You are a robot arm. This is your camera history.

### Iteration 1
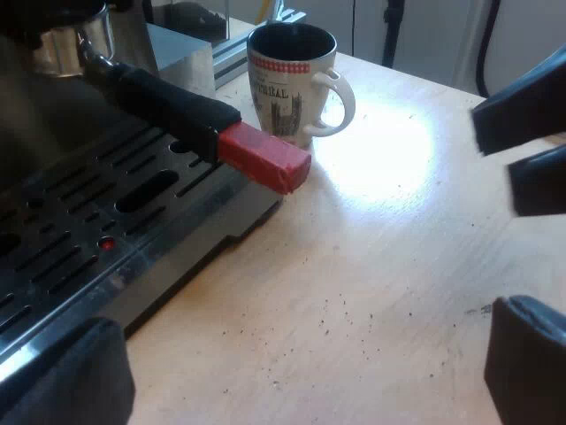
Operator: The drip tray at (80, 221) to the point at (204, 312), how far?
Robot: It's about 10.5 cm.
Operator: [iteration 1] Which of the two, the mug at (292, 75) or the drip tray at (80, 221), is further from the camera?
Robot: The mug is further.

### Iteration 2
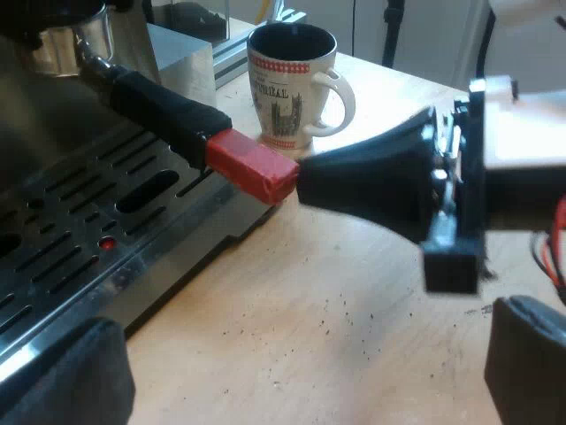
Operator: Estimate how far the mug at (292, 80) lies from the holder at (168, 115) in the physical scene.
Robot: Looks like 20.7 cm.
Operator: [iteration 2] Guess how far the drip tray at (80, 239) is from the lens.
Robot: Approximately 35.5 cm.

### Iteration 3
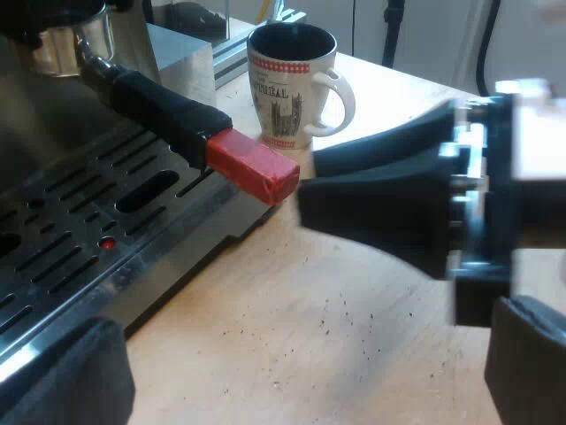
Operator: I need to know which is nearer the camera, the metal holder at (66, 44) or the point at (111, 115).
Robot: The metal holder at (66, 44) is closest.
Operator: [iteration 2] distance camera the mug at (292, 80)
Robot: Depth: 47.5 cm.
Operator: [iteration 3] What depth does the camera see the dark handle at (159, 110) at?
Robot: Its depth is about 29.5 cm.

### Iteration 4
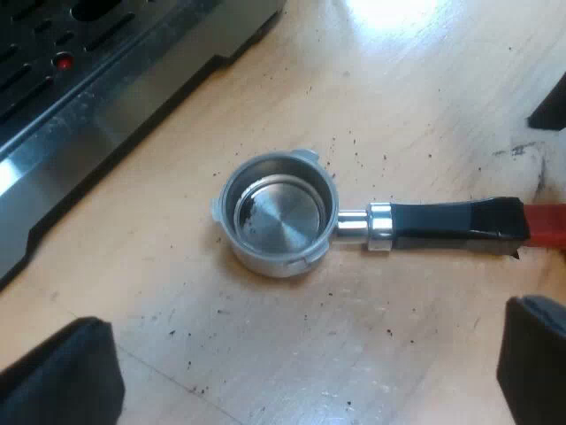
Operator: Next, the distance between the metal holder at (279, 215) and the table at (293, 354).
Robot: It's about 7.1 cm.
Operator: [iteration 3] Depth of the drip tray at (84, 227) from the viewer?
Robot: The drip tray at (84, 227) sits about 36.3 cm away.

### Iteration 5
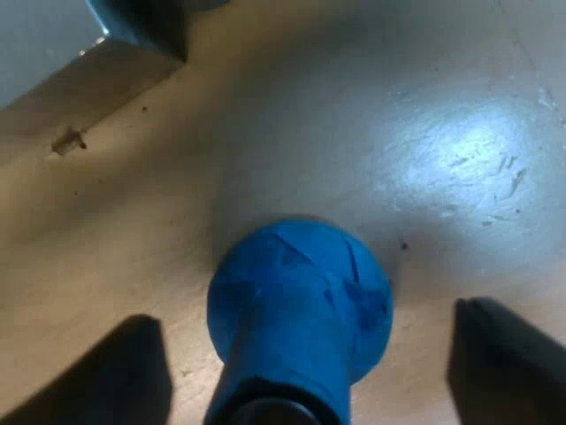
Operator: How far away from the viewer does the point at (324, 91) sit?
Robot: Roughly 14.0 cm from the viewpoint.
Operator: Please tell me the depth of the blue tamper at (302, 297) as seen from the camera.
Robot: I'd estimate 11.6 cm.
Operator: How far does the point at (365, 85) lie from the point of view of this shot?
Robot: About 13.9 cm from the camera.

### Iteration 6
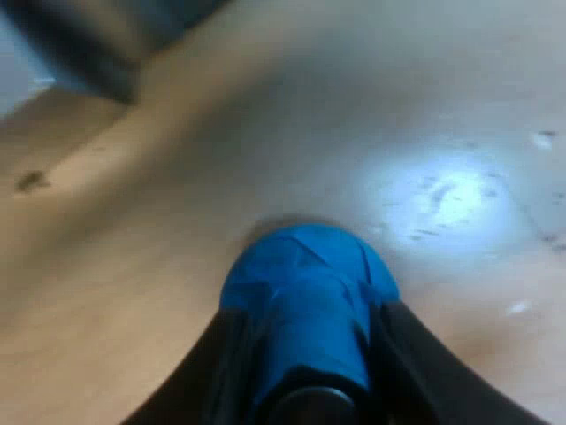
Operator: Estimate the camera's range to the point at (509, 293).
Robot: Close to 16.2 cm.
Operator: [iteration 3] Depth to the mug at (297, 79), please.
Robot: About 47.4 cm from the camera.
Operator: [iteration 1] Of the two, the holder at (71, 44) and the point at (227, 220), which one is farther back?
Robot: The point at (227, 220).
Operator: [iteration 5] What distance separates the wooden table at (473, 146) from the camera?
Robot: 14.1 cm or so.
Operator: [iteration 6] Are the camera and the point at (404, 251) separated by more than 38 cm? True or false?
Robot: false
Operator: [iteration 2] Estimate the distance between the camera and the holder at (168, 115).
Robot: It's 29.1 cm away.
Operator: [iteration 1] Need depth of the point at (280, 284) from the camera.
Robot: Approximately 40.0 cm.
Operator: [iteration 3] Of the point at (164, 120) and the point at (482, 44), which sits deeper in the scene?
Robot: Farther: the point at (482, 44)
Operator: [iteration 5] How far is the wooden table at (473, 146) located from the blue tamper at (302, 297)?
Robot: Somewhere around 6.3 cm.
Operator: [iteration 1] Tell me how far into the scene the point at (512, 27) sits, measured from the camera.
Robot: Roughly 112.1 cm from the viewpoint.
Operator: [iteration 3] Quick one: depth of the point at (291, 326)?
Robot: 37.2 cm from the camera.
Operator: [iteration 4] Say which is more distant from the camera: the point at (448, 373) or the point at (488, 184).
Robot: The point at (488, 184) is further.
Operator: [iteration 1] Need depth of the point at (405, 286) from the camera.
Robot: About 40.5 cm from the camera.
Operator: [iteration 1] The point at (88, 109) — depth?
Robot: It's roughly 42.8 cm from the lens.
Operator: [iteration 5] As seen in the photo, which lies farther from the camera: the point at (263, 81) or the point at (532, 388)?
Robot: The farther one is the point at (263, 81).
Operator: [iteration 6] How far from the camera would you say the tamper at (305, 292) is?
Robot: Estimated at 11.2 cm.
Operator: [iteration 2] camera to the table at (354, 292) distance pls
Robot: It's about 39.7 cm away.
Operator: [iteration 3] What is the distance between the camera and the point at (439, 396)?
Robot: It's 33.8 cm away.
